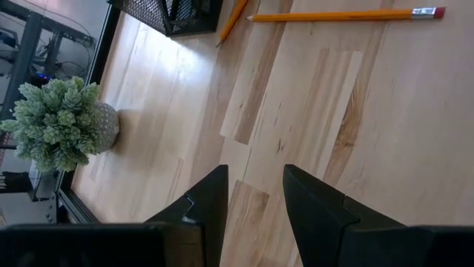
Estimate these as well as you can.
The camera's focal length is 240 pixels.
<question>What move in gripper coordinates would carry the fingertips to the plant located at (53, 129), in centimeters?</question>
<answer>26.6 centimeters left, 4.8 centimeters down, 21.3 centimeters forward</answer>
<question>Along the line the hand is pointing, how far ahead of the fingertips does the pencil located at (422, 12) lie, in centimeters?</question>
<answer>10.6 centimeters</answer>
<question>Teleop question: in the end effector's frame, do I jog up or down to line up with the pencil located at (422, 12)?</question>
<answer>up</answer>
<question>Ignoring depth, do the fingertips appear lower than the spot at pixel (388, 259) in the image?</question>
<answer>nope</answer>
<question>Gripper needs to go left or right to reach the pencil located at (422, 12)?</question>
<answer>right</answer>
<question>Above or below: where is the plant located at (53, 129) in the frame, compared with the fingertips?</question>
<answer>above</answer>
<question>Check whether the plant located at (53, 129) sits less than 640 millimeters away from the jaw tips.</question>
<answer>yep</answer>
